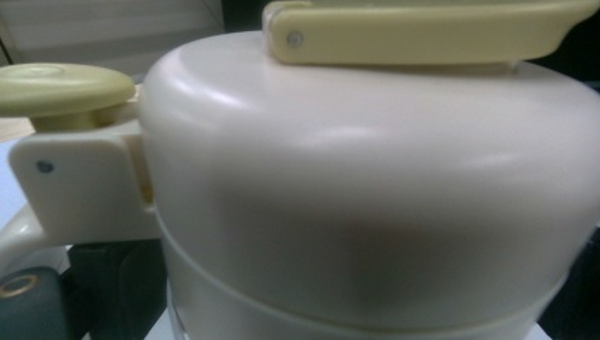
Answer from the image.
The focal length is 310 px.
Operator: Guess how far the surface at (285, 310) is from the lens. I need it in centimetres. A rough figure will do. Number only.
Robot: 5
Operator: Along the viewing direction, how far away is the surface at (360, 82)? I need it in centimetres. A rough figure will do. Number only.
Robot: 5
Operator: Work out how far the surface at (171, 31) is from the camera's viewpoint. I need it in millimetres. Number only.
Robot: 1424
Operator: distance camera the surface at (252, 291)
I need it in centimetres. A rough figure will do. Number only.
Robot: 5
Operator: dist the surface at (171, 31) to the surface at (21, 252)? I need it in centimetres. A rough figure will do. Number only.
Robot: 161
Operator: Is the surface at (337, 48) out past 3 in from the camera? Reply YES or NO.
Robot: NO.
